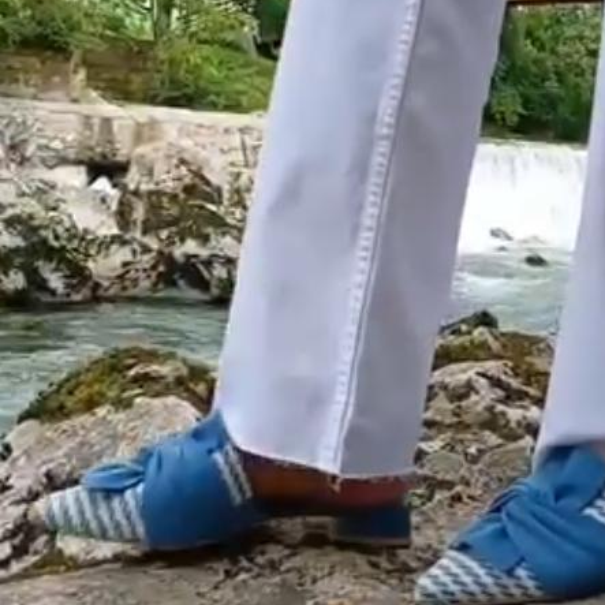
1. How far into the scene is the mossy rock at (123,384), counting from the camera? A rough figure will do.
2.5 metres
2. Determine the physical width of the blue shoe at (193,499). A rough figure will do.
0.1 metres
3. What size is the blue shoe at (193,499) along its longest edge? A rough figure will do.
0.3 metres
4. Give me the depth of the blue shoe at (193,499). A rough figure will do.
2.2 metres
